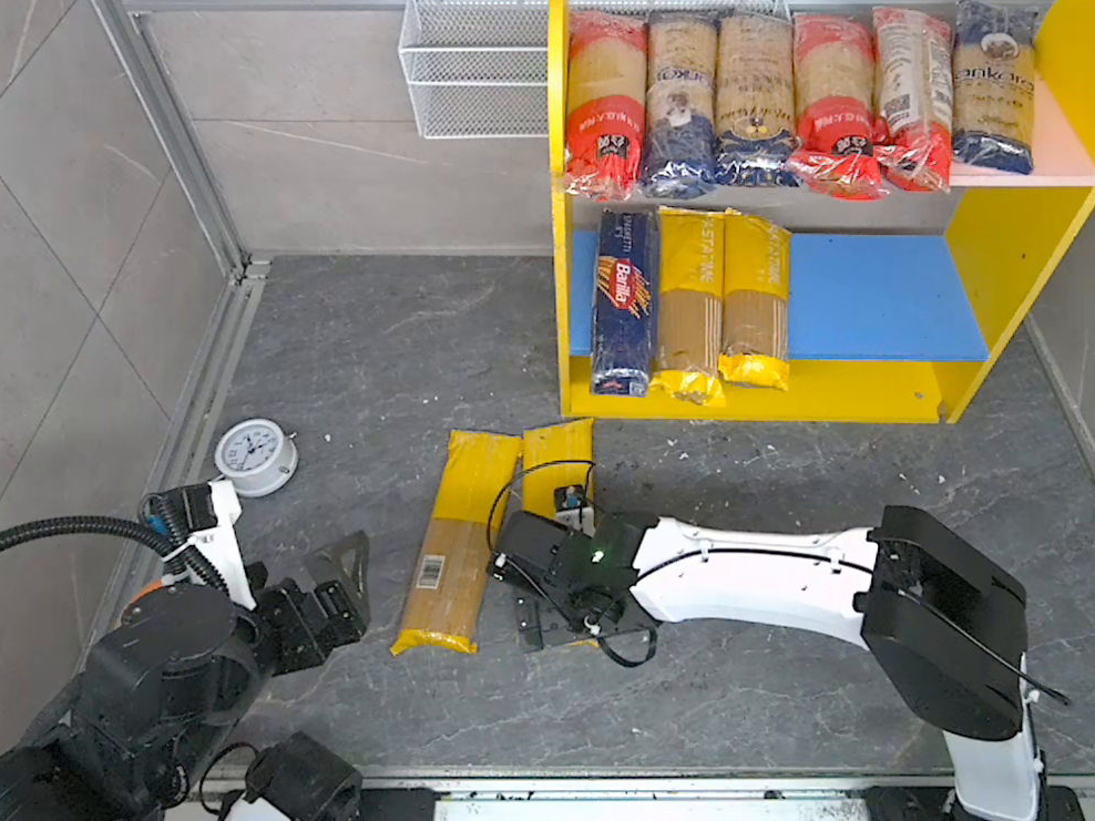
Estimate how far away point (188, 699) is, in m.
0.430
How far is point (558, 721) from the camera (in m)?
0.819
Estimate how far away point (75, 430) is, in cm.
87.3
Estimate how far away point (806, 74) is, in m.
0.791
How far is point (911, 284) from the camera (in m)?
1.005
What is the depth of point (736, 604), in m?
0.559
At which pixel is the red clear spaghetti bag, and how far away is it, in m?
(606, 60), 0.794 m
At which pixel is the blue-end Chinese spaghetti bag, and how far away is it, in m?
(757, 146), 0.704 m
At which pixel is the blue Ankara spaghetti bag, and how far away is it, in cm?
(995, 43), 82.0 cm
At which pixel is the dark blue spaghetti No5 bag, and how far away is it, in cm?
(626, 273), 95.9 cm
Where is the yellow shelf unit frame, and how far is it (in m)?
(1090, 102), 0.795 m
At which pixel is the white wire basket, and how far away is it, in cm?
(476, 69), 90.7 cm
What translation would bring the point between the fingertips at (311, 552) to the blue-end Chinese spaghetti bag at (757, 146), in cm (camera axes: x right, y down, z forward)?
36.7, -33.6, 6.4
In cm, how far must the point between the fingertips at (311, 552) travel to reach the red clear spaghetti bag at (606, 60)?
52.4
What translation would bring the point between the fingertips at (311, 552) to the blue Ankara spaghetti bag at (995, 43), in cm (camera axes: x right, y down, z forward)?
63.4, -46.6, 18.0
